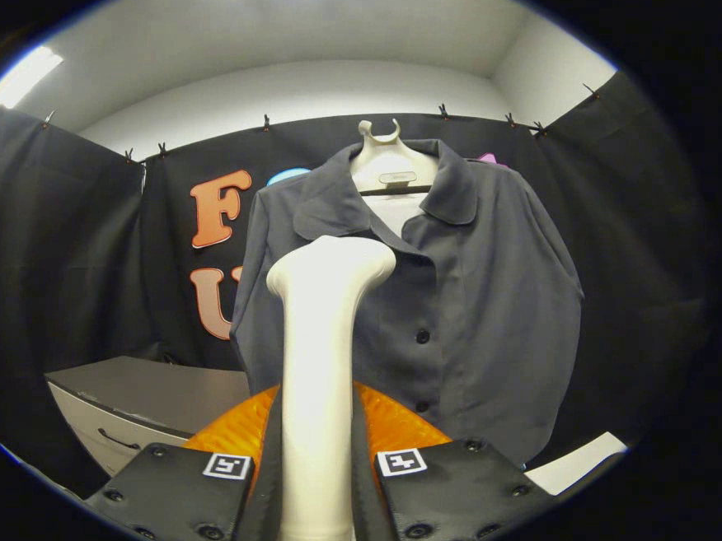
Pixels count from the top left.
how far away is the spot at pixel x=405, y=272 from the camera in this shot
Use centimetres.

approximately 29.5 centimetres

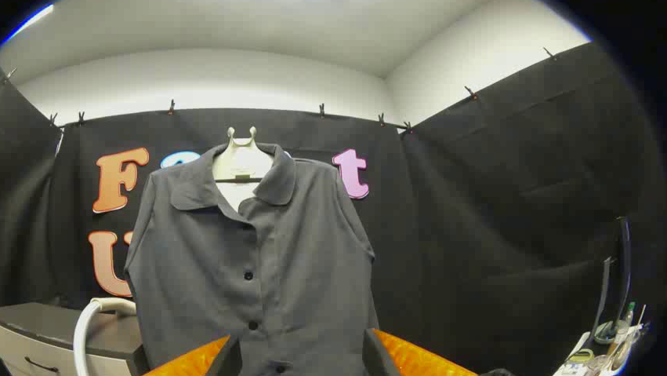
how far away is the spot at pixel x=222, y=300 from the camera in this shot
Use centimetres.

approximately 35.3 centimetres

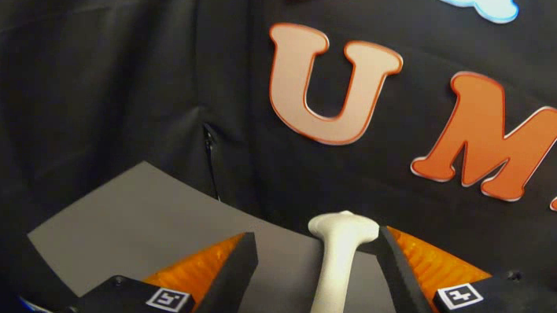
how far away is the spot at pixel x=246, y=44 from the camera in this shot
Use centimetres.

approximately 63.5 centimetres

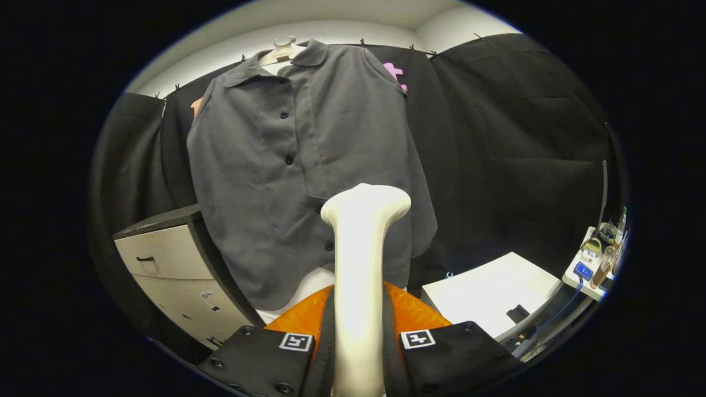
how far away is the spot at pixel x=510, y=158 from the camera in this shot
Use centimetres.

approximately 73.1 centimetres

